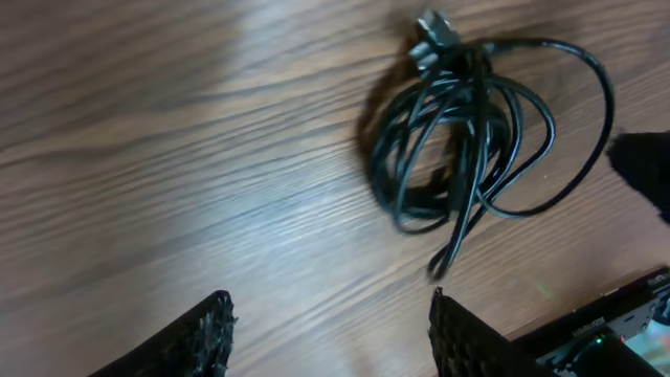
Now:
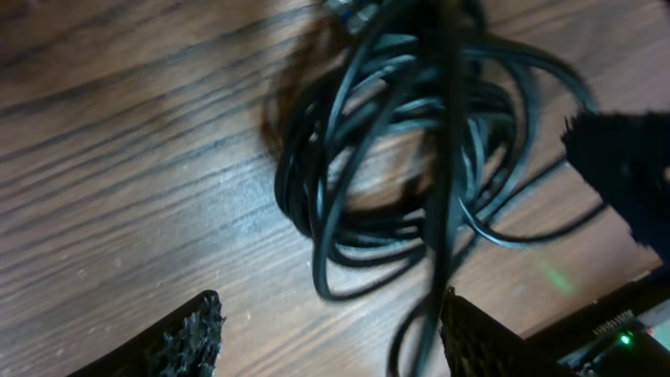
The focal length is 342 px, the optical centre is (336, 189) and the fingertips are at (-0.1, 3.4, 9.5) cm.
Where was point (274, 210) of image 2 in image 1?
[352, 178]
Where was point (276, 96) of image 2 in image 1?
[369, 102]
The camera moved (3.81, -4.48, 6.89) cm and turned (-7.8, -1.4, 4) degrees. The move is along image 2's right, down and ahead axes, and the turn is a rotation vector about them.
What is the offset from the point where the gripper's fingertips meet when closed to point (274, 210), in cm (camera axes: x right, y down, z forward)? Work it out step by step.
Same point in image 1: (352, 178)
Lens distortion: small
Corrected for the turn = (352, 178) rotated by (7.8, 1.4, -4) degrees = (358, 129)
Shift in x = 358 - 274 = 84 px
Pixels from centre = 358 - 336 = 22 px
Depth = (focal length * move right - pixels from centre * move ahead) / shift = (342 * 3.81 - 22 * 6.89) / 84 = (1303.02 - 151.58) / 84 = 1151.44 / 84 = 13.7 cm
Right of the camera = (x - centre x) * depth / focal length = (274 - 336) * 13.7 / 342 = -2.5 cm
Down from the camera = (y - centre y) * depth / focal length = (210 - 189) * 13.7 / 342 = 0.8 cm
Offset = (right, down, depth) - fingertips = (-2.5, 0.8, 13.7) - (-0.1, 3.4, 9.5) = (-2.4, -2.6, 4.2) cm
Between the fingers? no
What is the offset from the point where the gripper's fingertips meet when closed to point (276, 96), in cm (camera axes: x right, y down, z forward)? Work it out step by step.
Same point in image 1: (369, 102)
Lens distortion: small
Corrected for the turn = (369, 102) rotated by (7.8, 1.4, -4) degrees = (371, 48)
Shift in x = 371 - 276 = 95 px
Pixels from centre = 371 - 336 = 35 px
Depth = (focal length * move right - pixels from centre * move ahead) / shift = (342 * 3.81 - 35 * 6.89) / 95 = (1303.02 - 241.15) / 95 = 1061.87 / 95 = 11.2 cm
Right of the camera = (x - centre x) * depth / focal length = (276 - 336) * 11.2 / 342 = -2.0 cm
Down from the camera = (y - centre y) * depth / focal length = (96 - 189) * 11.2 / 342 = -3.0 cm
Offset = (right, down, depth) - fingertips = (-2.0, -3.0, 11.2) - (-0.1, 3.4, 9.5) = (-1.9, -6.4, 1.7) cm
Between the fingers? no
